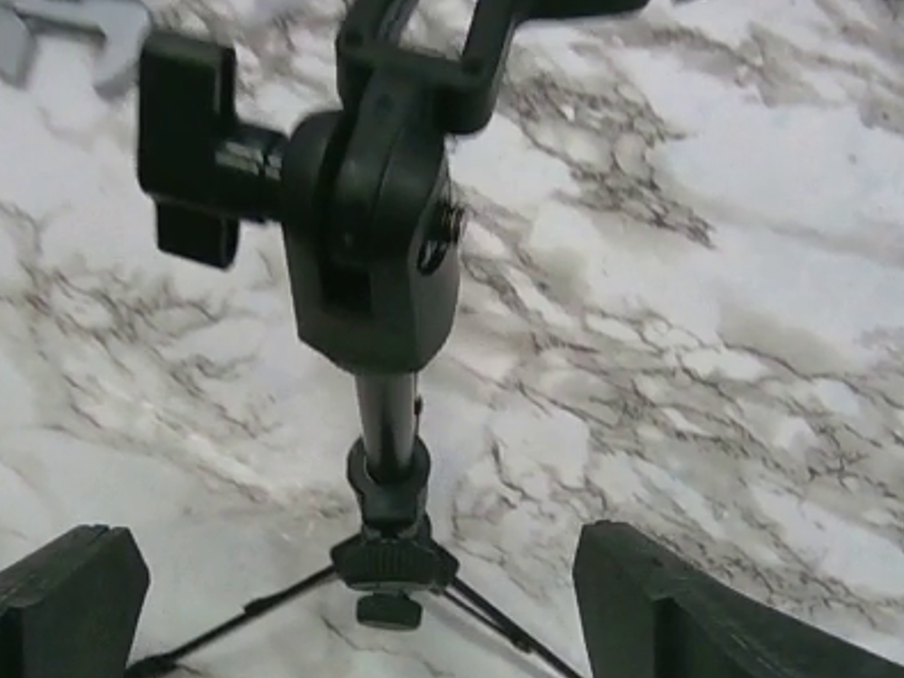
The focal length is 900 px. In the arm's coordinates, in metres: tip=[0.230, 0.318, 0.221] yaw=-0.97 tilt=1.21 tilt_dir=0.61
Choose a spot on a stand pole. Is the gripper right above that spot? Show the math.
Stand pole: at (383, 413)
Spot straight below the gripper: (387, 660)
Offset right in the picture ≈ 0.004 m
Offset up in the picture ≈ 0.026 m
Picture right, in the arm's axes = (cos(yaw), sin(yaw)) = (cos(-0.97), sin(-0.97)) = (0.565, -0.825)
Picture up, in the arm's axes = (-sin(yaw), cos(yaw)) = (0.825, 0.565)
Move = offset right * picture right + offset up * picture up = 0.004 * (0.565, -0.825) + 0.026 * (0.825, 0.565) = (0.024, 0.011) m
New position = tip + move = (0.230, 0.318) + (0.024, 0.011) = (0.254, 0.329) m
Length of the move = sqrt(0.024^2 + 0.011^2) = 0.026 m
Lined up (within 0.02 m)? 0.026 >= 0.02, so no
